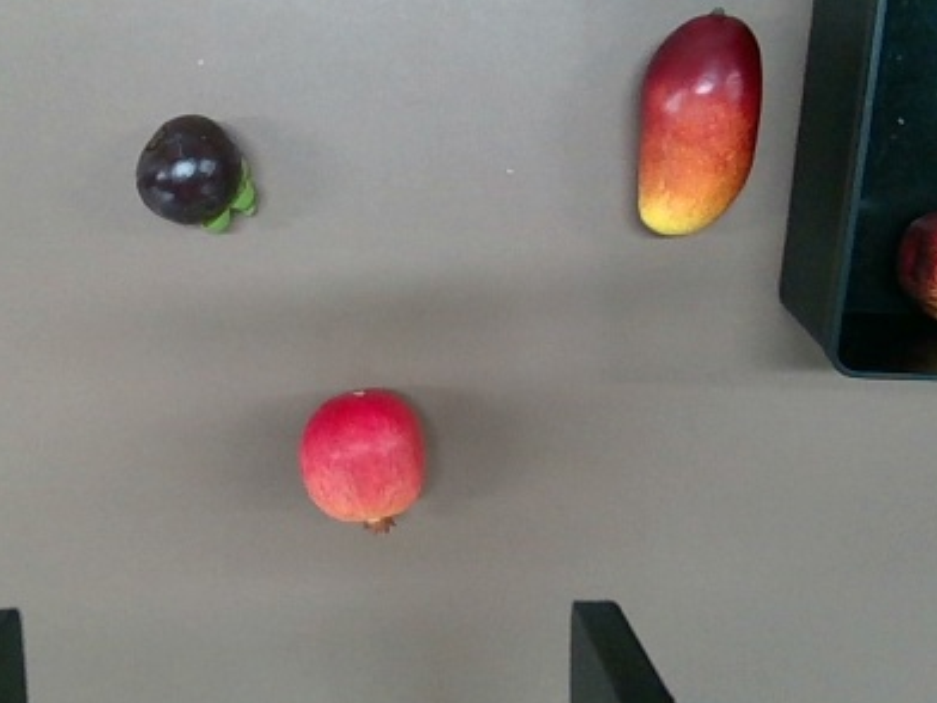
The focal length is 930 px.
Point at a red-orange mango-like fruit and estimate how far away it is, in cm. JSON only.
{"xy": [701, 92], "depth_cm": 48.2}
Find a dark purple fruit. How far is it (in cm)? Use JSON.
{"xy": [192, 168], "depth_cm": 51.0}
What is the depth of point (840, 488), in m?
0.580
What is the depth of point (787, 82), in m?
0.532
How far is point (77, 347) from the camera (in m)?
0.594
